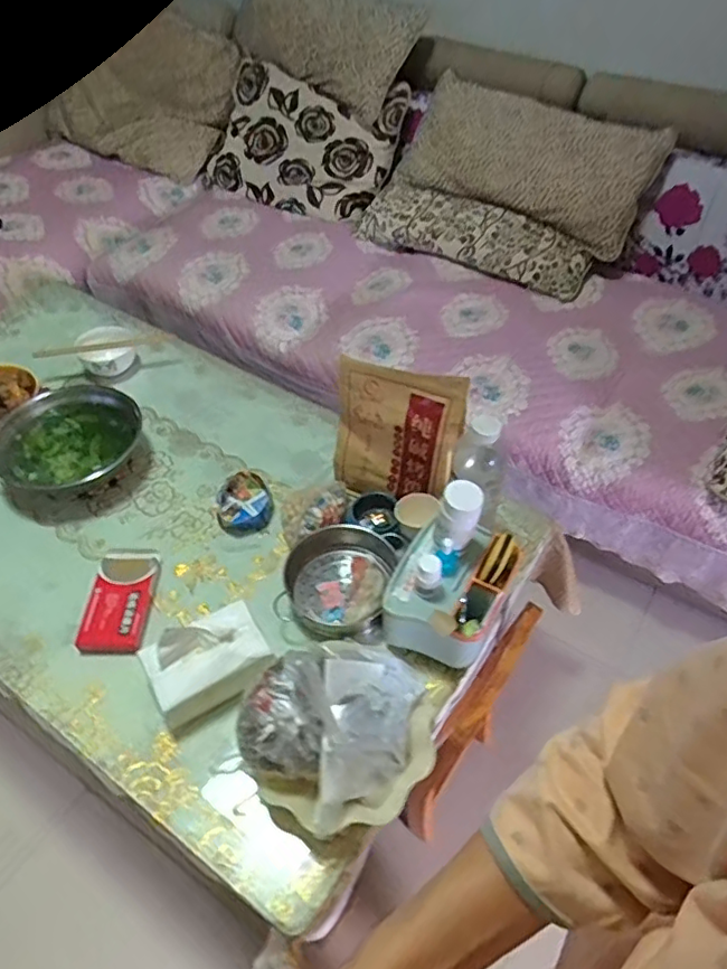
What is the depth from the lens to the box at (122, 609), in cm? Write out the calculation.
Edges: (133, 552), (104, 654)
True span across the line of sight ≈ 15.7 cm
Span in pixels = sqrt((133 - 104)^2 + (654 - 552)^2) = 106 px
Focal length ≈ 630 px
Distance from the camera = focal length * true span / span in pixels = 630 * 15.7 / 106 = 93.3 cm
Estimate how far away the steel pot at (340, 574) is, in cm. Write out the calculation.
Edges: (283, 567), (396, 567)
True span across the line of sight ≈ 16.7 cm
Span in pixels = 396 - 283 = 113 px
Distance from the camera = focal length * true span / span in pixels = 630 * 16.7 / 113 = 93.1 cm
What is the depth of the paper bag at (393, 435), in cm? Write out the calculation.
Edges: (399, 369), (399, 498)
True span across the line of sight ≈ 19.8 cm
Span in pixels = 498 - 369 = 129 px
Distance from the camera = focal length * true span / span in pixels = 630 * 19.8 / 129 = 96.7 cm
